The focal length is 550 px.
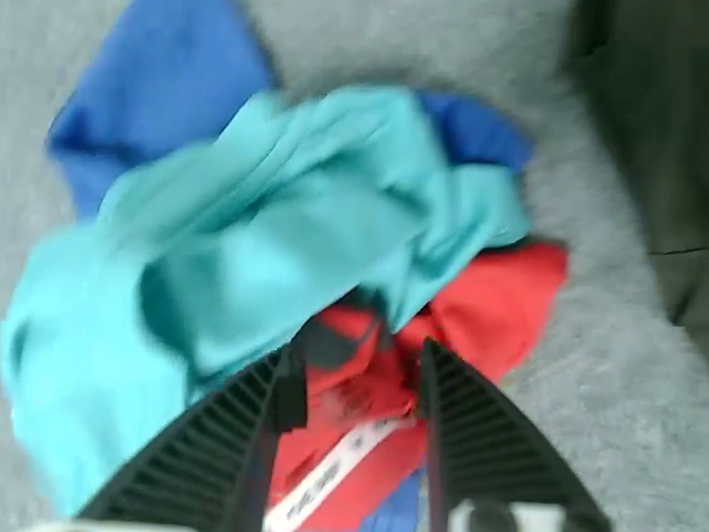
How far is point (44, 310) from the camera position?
168 mm

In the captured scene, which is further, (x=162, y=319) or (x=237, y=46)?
(x=237, y=46)

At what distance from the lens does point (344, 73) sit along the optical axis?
0.264m

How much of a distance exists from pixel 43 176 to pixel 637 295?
1.038 feet

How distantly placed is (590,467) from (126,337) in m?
0.210

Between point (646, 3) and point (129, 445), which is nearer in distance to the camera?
point (129, 445)

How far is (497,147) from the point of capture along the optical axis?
23.6 cm

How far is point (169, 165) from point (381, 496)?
145 mm

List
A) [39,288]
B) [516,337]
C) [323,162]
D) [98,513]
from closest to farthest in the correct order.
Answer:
1. [98,513]
2. [39,288]
3. [323,162]
4. [516,337]

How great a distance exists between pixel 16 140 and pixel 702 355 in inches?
14.56

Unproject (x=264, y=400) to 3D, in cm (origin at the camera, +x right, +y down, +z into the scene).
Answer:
(-1.8, 2.6, 10.8)

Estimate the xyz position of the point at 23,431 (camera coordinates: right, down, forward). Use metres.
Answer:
(-0.140, 0.070, 0.231)

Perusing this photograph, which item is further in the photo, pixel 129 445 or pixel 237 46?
pixel 237 46

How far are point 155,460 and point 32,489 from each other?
1.049ft

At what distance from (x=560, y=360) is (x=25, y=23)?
33.7cm

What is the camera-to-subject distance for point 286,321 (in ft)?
0.610

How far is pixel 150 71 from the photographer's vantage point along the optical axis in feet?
0.913

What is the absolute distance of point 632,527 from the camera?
252 millimetres

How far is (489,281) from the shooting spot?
0.778ft

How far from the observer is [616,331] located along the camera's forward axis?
9.68 inches

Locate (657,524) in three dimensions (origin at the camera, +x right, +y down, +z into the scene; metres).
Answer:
(0.134, 0.115, 0.249)

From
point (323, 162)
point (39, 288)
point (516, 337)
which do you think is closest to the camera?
point (39, 288)

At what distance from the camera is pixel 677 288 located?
0.777ft
